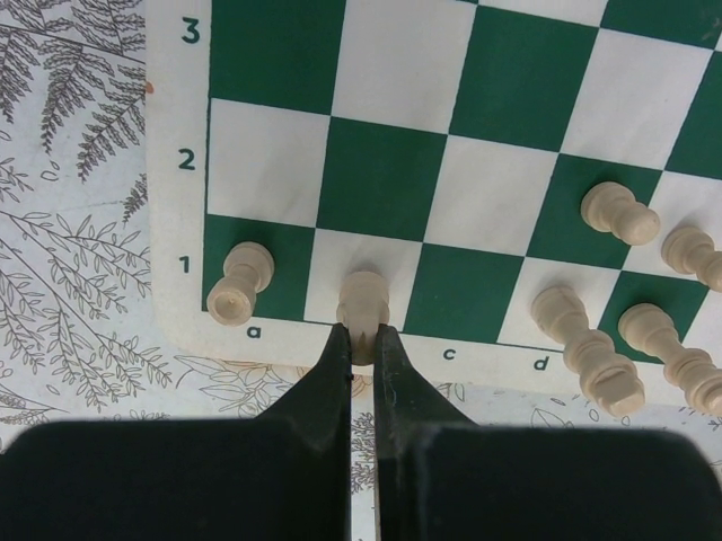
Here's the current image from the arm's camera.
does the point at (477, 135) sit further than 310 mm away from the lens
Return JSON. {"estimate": false}
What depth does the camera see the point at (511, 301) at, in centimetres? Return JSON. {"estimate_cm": 17.9}
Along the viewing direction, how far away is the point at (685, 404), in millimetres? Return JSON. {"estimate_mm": 200}
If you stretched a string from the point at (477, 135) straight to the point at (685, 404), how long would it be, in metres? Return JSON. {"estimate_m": 0.148}
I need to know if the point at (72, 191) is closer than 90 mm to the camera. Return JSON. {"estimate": false}
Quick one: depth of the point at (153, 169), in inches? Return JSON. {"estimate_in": 6.2}
